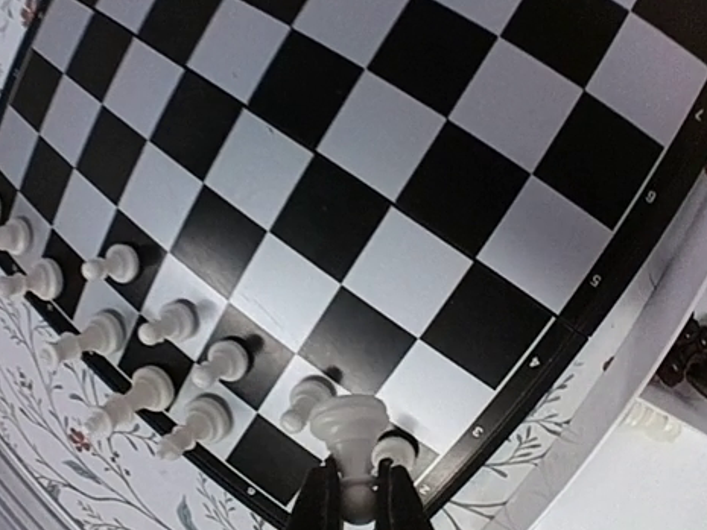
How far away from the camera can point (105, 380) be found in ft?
0.704

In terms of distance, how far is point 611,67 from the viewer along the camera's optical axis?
0.138 meters

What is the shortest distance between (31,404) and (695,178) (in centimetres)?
34.2

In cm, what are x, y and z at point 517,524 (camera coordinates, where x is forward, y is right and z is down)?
(16.1, 5.7, 9.2)

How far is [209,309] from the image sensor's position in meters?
0.190

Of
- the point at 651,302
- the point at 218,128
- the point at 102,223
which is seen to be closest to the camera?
the point at 651,302

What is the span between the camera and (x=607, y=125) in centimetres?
14.2

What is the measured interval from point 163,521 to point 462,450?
17.3 centimetres

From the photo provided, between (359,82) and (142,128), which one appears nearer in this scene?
(359,82)

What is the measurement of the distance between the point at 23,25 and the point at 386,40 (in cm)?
21.1

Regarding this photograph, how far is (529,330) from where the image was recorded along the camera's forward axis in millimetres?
159

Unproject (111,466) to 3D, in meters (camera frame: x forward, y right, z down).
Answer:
(0.248, -0.130, 0.112)

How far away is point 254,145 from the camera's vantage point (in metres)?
0.175

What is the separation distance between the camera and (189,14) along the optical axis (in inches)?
6.88

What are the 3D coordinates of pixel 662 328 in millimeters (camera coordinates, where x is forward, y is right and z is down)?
(137, 93, 21)

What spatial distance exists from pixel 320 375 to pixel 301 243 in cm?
4.7

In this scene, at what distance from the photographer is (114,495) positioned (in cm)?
25.2

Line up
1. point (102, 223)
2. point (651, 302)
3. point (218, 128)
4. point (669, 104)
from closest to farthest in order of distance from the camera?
point (669, 104)
point (651, 302)
point (218, 128)
point (102, 223)

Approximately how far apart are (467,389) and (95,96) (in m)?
0.187

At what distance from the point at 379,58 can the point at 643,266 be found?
0.375 ft

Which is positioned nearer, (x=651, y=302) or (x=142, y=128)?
(x=651, y=302)

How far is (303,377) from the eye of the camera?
184mm
